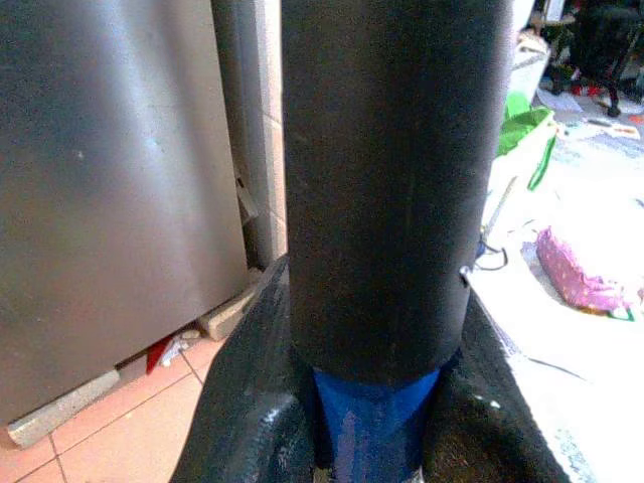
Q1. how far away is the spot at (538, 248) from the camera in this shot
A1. Approximately 118.3 centimetres.

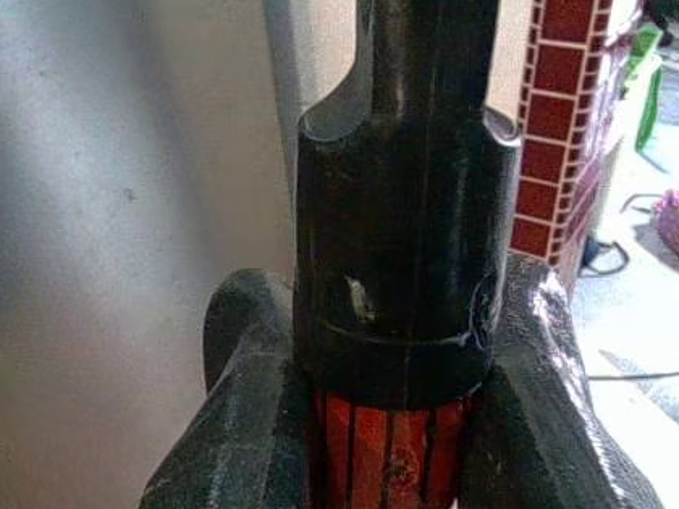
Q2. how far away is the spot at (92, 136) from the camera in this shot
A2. Approximately 57.8 centimetres.

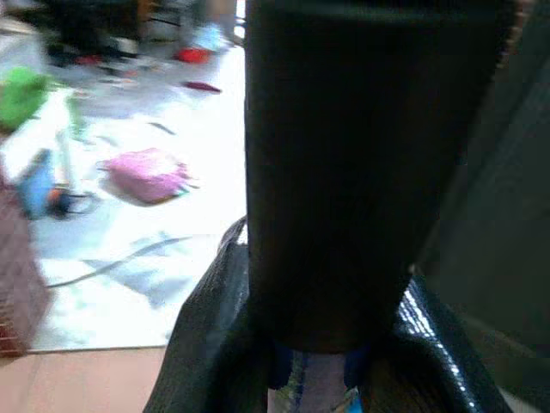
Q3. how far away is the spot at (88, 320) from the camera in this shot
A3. Approximately 91.2 centimetres.

